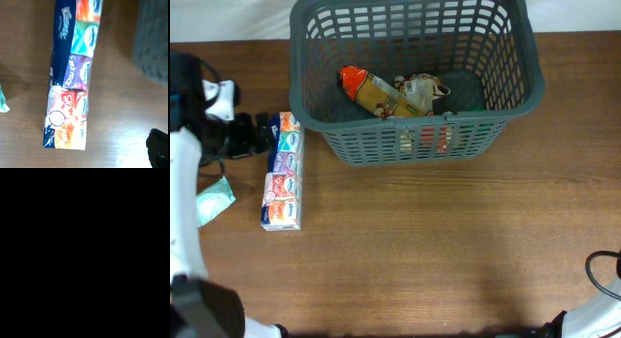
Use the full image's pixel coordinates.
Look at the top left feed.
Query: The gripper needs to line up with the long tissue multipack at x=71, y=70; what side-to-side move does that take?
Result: left by 3 millimetres
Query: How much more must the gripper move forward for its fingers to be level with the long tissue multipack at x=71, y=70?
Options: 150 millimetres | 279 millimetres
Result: 150 millimetres
